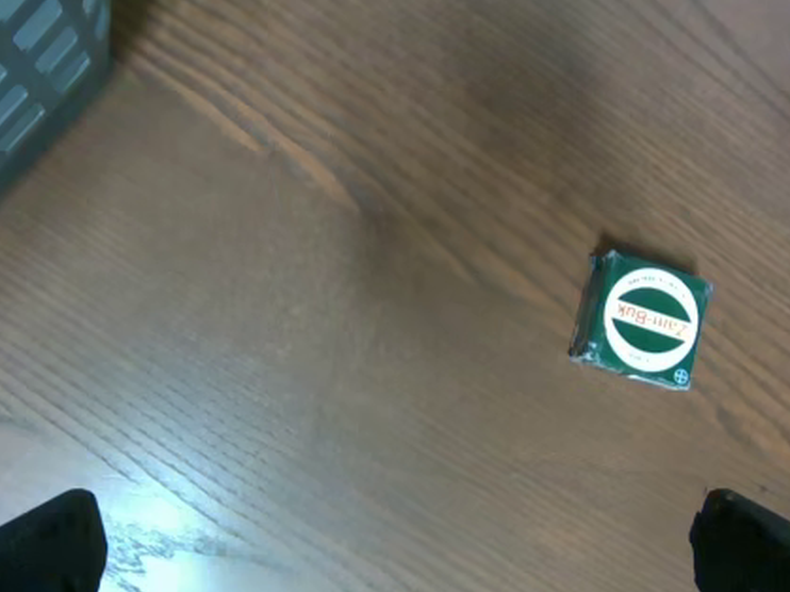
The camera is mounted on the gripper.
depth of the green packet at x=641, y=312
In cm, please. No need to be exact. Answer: Maybe 33 centimetres.
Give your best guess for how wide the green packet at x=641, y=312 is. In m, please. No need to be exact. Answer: Just about 0.06 metres.
